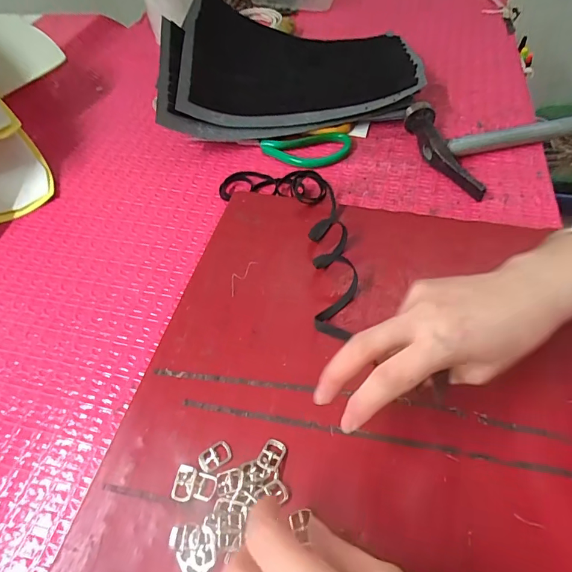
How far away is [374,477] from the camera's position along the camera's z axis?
0.25 meters

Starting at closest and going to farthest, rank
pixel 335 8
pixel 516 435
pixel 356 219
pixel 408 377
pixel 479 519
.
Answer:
pixel 408 377
pixel 479 519
pixel 516 435
pixel 356 219
pixel 335 8

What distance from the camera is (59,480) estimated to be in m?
0.28

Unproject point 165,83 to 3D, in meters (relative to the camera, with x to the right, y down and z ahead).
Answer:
(-0.138, -0.230, 0.465)

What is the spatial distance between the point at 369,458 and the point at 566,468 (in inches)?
4.57

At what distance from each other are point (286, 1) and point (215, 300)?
624mm

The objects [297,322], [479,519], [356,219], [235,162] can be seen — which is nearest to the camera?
[479,519]

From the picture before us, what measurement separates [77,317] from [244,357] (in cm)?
16.5

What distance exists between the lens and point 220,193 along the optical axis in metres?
0.44

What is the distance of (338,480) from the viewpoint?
24.9 centimetres

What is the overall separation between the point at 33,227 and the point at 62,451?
0.26 metres

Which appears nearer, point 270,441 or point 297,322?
point 270,441

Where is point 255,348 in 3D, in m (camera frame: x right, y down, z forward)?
(-0.023, 0.047, 0.307)

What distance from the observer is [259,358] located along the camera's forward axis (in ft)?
0.99

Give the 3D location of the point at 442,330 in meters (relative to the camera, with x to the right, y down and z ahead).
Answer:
(0.081, 0.023, 0.211)

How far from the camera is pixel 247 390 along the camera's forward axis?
0.29 m

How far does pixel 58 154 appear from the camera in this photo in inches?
19.91

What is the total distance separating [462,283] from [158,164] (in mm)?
384

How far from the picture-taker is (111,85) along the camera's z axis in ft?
2.00

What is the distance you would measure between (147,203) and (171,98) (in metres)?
0.12

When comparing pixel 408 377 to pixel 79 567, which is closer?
pixel 408 377

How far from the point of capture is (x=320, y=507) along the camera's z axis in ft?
0.79

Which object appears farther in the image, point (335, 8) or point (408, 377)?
point (335, 8)
